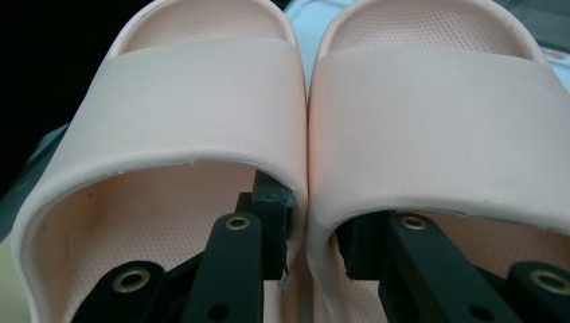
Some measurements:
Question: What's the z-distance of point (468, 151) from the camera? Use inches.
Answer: Maybe 2.9 in.

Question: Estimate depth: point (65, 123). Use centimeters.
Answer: 118.8 cm from the camera.

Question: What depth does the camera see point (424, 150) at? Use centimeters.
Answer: Approximately 7.4 cm.

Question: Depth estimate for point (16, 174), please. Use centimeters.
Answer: 115.0 cm, roughly.

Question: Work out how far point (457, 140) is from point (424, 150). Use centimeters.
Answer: About 0.9 cm, straight-line.

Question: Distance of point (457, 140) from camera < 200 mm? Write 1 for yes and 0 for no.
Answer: 1

